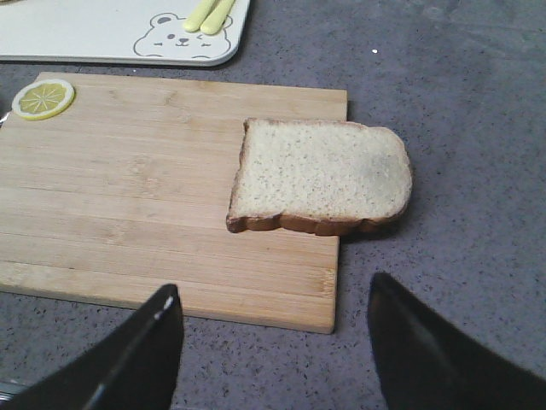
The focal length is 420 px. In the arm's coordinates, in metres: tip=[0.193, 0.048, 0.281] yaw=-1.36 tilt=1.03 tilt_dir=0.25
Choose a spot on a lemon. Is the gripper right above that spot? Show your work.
Lemon: at (44, 98)
Where the gripper would land: below the picture
Gap right in the picture ≈ -0.237 m
Gap up in the picture ≈ 0.289 m
Picture right, in the arm's axes = (cos(yaw), sin(yaw)) = (cos(-1.36), sin(-1.36)) = (0.209, -0.978)
Picture up, in the arm's axes = (-sin(yaw), cos(yaw)) = (0.978, 0.209)
Move = gap right × picture right + gap up × picture up = -0.237 × (0.209, -0.978) + 0.289 × (0.978, 0.209) = (0.233, 0.292) m
Goal = tip + move = (0.193, 0.048) + (0.233, 0.292) = (0.426, 0.340) m
Distance to move = √(0.233² + 0.292²) = 0.374 m
Lined up (within 0.02 m)? 0.374 ≥ 0.02, so no
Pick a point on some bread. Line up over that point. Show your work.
Bread: at (317, 177)
Where the gripper would land: below the picture
Gap right in the picture ≈ 0.024 m
Gap up in the picture ≈ 0.169 m
Picture right, in the arm's axes = (cos(yaw), sin(yaw)) = (cos(-1.36), sin(-1.36)) = (0.209, -0.978)
Picture up, in the arm's axes = (-sin(yaw), cos(yaw)) = (0.978, 0.209)
Move = gap right × picture right + gap up × picture up = 0.024 × (0.209, -0.978) + 0.169 × (0.978, 0.209) = (0.170, 0.012) m
Goal = tip + move = (0.193, 0.048) + (0.170, 0.012) = (0.363, 0.060) m
Distance to move = √(0.170² + 0.012²) = 0.170 m
Lined up to begin with (within 0.02 m)? 0.170 ≥ 0.02, so no
